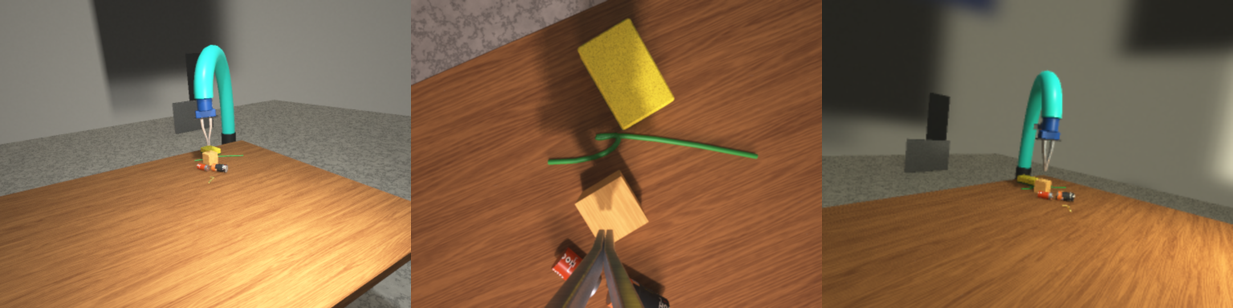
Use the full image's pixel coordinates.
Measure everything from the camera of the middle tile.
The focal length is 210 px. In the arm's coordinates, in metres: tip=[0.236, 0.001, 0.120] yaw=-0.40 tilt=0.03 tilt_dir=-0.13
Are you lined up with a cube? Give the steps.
Cube: pixel (611, 206)
Going straight down, the gripper lands at: (607, 220)
Offset right in the image ≈ 0.004 m
Offset up in the image ≈ 0.013 m
Image right, in the arm's axes = (cos(yaw), sin(yaw)) = (cos(-0.40), sin(-0.40)) = (0.921, -0.389)
Image up, in the arm's axes = (-sin(yaw), cos(yaw)) = (0.389, 0.921)
Move = offset right × image right + offset up × image up = 0.004 × (0.921, -0.389) + 0.013 × (0.389, 0.921) = (0.009, 0.010) m
Target = tip + move = (0.236, 0.001) + (0.009, 0.010) = (0.245, 0.011) m
Distance to move = √(0.009² + 0.010²) = 0.013 m
Lined up (within 0.02 m)? 0.013 < 0.02, so yes
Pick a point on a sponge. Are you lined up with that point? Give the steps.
Sponge: pixel (625, 74)
Going straight down, the gripper lands at: (607, 220)
Offset right in the image ≈ 0.019 m
Offset up in the image ≈ 0.137 m
Image right, in the arm's axes = (cos(yaw), sin(yaw)) = (cos(-0.40), sin(-0.40)) = (0.921, -0.389)
Image up, in the arm's axes = (-sin(yaw), cos(yaw)) = (0.389, 0.921)
Move = offset right × image right + offset up × image up = 0.019 × (0.921, -0.389) + 0.137 × (0.389, 0.921) = (0.071, 0.119) m
Target = tip + move = (0.236, 0.001) + (0.071, 0.119) = (0.307, 0.120) m
Distance to move = √(0.071² + 0.119²) = 0.139 m
Lined up (within 0.02 m)? 0.139 ≥ 0.02, so no
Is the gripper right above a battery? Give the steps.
Battery: pixel (569, 266)
Going straight down, the gripper lands at: (607, 220)
Offset right in the image ≈ -0.040 m
Offset up in the image ≈ -0.056 m
Image right, in the arm's axes = (cos(yaw), sin(yaw)) = (cos(-0.40), sin(-0.40)) = (0.921, -0.389)
Image up, in the arm's axes = (-sin(yaw), cos(yaw)) = (0.389, 0.921)
Move = offset right × image right + offset up × image up = -0.040 × (0.921, -0.389) + (-0.056) × (0.389, 0.921) = (-0.059, -0.036) m
Target = tip + move = (0.236, 0.001) + (-0.059, -0.036) = (0.177, -0.035) m
Distance to move = √((-0.059)² + (-0.036)²) = 0.069 m
Lined up (within 0.02 m)? 0.069 ≥ 0.02, so no
